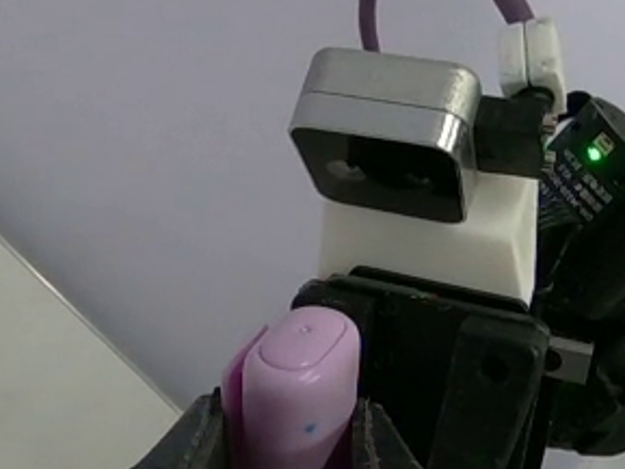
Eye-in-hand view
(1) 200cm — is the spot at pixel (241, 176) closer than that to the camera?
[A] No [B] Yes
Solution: B
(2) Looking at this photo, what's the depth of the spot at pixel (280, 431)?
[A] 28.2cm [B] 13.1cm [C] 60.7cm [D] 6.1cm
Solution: B
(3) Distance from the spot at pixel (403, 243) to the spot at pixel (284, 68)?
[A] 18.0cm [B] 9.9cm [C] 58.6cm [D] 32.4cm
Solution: C
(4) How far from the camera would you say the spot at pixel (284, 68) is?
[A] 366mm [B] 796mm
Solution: B
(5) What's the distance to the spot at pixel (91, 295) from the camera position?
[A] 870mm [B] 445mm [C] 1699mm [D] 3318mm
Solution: A
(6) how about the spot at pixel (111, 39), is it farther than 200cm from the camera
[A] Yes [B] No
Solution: B
